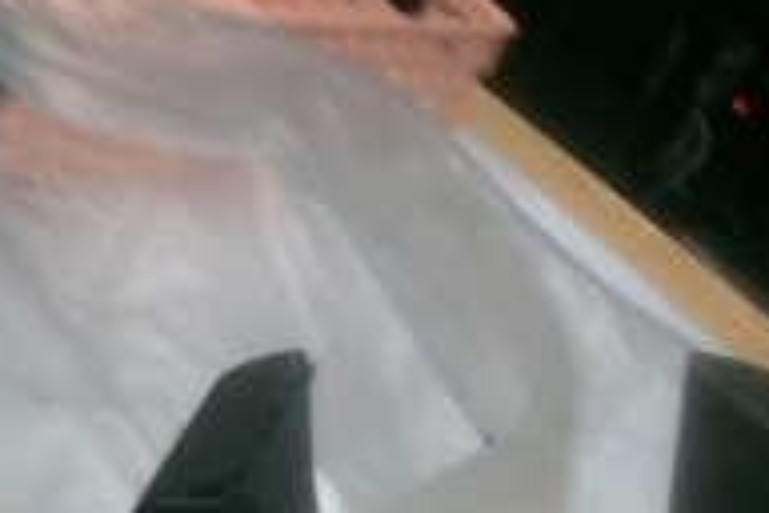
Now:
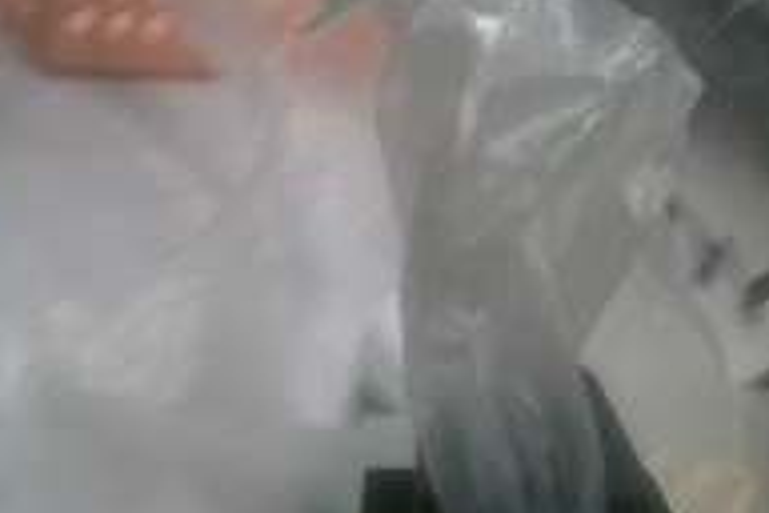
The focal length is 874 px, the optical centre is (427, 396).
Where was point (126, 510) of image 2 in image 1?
out of view
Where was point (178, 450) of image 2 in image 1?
out of view
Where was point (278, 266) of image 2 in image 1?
[154, 395]
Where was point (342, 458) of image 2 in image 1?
out of view
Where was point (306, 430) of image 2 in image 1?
out of view
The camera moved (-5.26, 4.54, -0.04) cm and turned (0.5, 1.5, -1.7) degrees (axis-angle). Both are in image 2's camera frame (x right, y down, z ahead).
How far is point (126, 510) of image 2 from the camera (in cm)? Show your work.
In image 1: out of view, so can't triangulate
Estimated depth: about 21.1 cm
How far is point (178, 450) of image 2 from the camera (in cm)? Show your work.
In image 1: out of view, so can't triangulate
Estimated depth: about 23.1 cm
